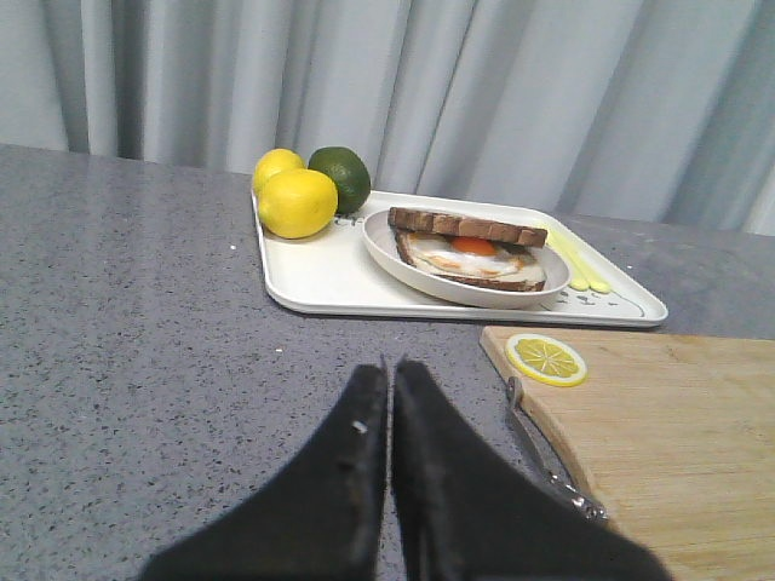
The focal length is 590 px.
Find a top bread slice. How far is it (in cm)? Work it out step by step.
Location: (405, 218)
Edge pixels: (389, 216), (545, 237)
Size in pixels = sqrt((545 - 389)**2 + (237 - 216)**2) = 157 px
Actual size ~ 14.7 cm
Distance = focal length * actual size / size in pixels = 590 * 14.7 / 157 = 55.2 cm
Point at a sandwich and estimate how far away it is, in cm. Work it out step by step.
Location: (461, 248)
Edge pixels: (395, 239), (537, 262)
Size in pixels = sqrt((537 - 395)**2 + (262 - 239)**2) = 144 px
Actual size ~ 13.9 cm
Distance = focal length * actual size / size in pixels = 590 * 13.9 / 144 = 57.0 cm
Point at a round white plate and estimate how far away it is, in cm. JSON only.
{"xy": [510, 301], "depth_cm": 48.9}
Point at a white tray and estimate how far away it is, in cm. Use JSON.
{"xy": [323, 272], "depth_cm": 51.3}
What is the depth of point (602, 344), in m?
0.47
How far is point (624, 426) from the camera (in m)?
0.38
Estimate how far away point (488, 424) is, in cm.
37.5
